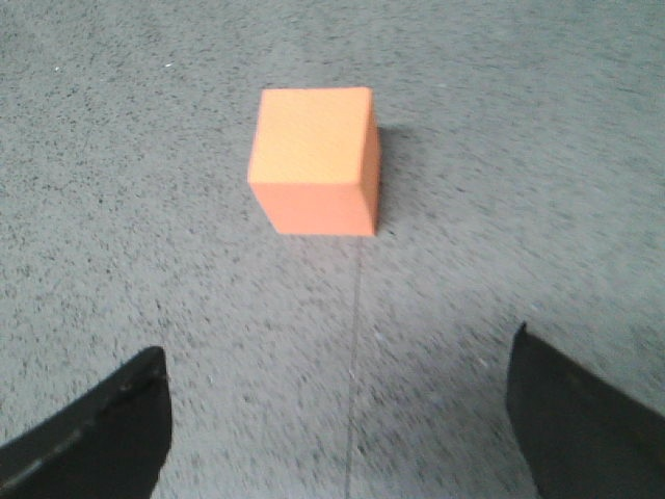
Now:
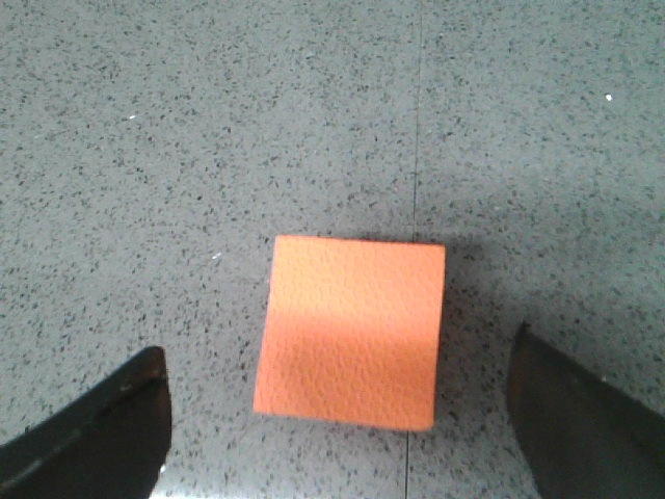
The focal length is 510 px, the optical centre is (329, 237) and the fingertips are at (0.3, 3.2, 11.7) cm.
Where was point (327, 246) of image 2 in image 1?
[294, 96]
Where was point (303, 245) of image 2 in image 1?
[279, 96]
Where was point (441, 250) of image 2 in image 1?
[368, 90]
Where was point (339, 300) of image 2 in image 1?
[299, 138]
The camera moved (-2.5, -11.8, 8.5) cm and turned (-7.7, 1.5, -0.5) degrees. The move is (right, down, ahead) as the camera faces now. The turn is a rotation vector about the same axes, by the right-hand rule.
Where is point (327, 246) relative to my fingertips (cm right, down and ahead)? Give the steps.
Same point in image 1: (294, 96)
Lens distortion: small
Without the rotation = (294, 96) rotated by (7.7, -1.5, 0.5) degrees = (280, 18)
Parallax in y = 18 - 246 = -228 px
Pixels from centre = 18 - 237 = -219 px
Depth = (focal length × move down - pixels from centre × move ahead) / parallax = (510 × (-11.8) - (-219) × 8.5) / (-228) = (-6018 - (-1861.5)) / (-228) = -4156.5 / (-228) = 18.2 cm
Right of the camera = (x - centre x) × depth / focal length = (327 - 329) × 18.2 / 510 = -0.1 cm
Down from the camera = (y - centre y) × depth / focal length = (246 - 237) × 18.2 / 510 = 0.3 cm
Offset = (right, down, depth) - fingertips = (-0.1, 0.3, 18.2) - (0.3, 3.2, 11.7) = (-0.4, -2.9, 6.5) cm
Would the fingertips close on that exact spot? no
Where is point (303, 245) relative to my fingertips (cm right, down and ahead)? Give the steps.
Same point in image 1: (279, 96)
Lens distortion: small
Without the rotation = (279, 96) rotated by (7.7, -1.5, 0.5) degrees = (264, 18)
Parallax in y = 18 - 245 = -227 px
Pixels from centre = 18 - 237 = -219 px
Depth = (focal length × move down - pixels from centre × move ahead) / parallax = (510 × (-11.8) - (-219) × 8.5) / (-227) = (-6018 - (-1861.5)) / (-227) = -4156.5 / (-227) = 18.3 cm
Right of the camera = (x - centre x) × depth / focal length = (303 - 329) × 18.3 / 510 = -0.9 cm
Down from the camera = (y - centre y) × depth / focal length = (245 - 237) × 18.3 / 510 = 0.3 cm
Offset = (right, down, depth) - fingertips = (-0.9, 0.3, 18.3) - (0.3, 3.2, 11.7) = (-1.2, -2.9, 6.6) cm
Would the fingertips close on that exact spot? no
